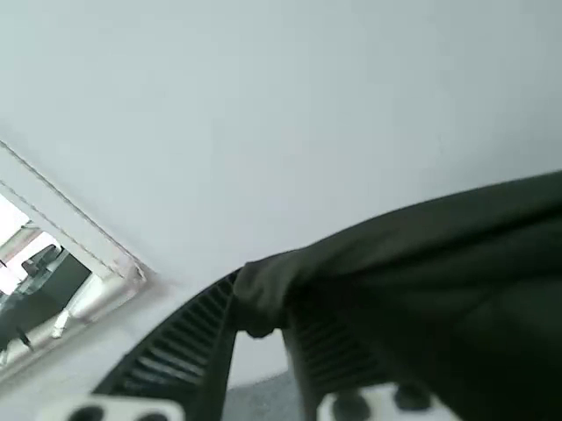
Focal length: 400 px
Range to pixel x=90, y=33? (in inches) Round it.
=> 13 in.
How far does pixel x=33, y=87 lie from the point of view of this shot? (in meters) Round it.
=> 0.35 m.
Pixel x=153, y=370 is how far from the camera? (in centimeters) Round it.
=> 9 cm.
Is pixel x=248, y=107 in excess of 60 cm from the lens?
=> No.
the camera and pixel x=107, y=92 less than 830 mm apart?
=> Yes.
